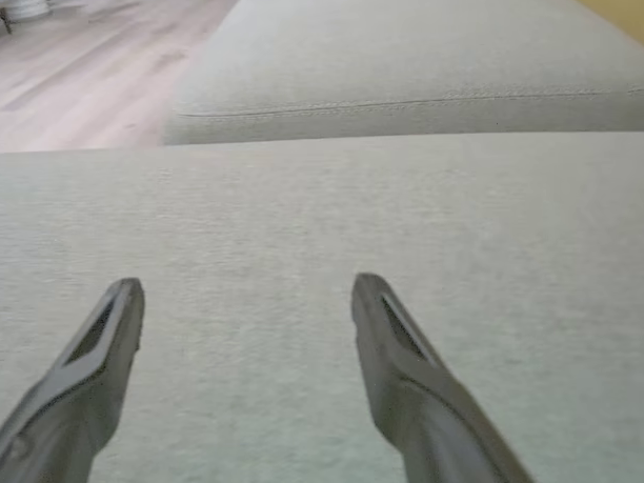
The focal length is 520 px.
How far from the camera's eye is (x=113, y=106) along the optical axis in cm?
154.1

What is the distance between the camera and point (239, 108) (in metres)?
0.542

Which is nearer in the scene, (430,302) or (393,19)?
(430,302)

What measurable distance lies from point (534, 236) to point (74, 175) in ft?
0.930

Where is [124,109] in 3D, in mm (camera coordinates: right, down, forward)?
(-599, -403, 1519)

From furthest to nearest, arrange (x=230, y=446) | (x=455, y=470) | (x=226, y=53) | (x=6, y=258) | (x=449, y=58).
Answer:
1. (x=226, y=53)
2. (x=449, y=58)
3. (x=6, y=258)
4. (x=230, y=446)
5. (x=455, y=470)

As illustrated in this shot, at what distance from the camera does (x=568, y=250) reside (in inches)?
9.53

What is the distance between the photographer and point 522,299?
8.50 inches

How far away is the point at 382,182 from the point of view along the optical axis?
0.303 m

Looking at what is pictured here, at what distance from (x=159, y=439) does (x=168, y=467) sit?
0.011 metres

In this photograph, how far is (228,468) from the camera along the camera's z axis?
0.157 m

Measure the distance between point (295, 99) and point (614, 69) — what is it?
1.006ft

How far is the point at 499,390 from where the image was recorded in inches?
7.10

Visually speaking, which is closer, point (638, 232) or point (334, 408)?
point (334, 408)

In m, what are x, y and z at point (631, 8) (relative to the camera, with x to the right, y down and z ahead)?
(0.397, -0.301, 0.731)

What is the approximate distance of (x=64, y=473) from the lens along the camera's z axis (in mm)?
65

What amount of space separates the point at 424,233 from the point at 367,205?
37 millimetres

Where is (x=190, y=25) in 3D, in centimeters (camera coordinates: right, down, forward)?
(-60.1, -99.5, 234.0)

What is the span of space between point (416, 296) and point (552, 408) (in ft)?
0.206

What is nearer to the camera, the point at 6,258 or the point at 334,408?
the point at 334,408

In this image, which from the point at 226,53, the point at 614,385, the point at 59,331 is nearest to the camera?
the point at 614,385

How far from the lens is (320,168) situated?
0.325 m

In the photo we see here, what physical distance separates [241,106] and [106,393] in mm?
496
